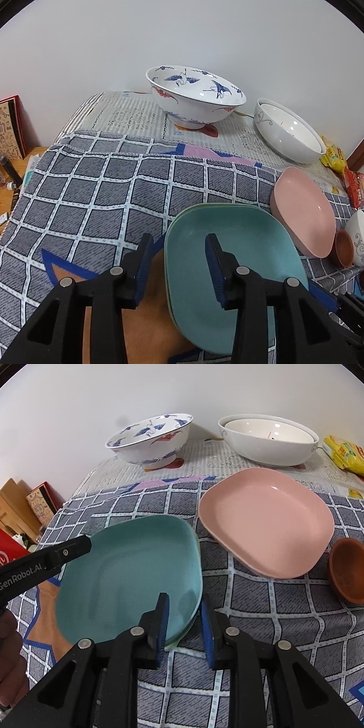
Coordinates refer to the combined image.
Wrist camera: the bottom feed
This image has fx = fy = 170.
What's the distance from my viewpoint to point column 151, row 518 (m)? about 0.181 m
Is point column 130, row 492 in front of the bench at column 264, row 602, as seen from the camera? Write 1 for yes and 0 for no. 0
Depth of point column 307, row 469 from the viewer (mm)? about 244 mm
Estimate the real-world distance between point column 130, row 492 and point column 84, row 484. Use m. about 0.204 m
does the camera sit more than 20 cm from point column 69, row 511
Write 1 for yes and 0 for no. 1
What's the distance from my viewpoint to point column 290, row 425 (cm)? about 25.4 cm
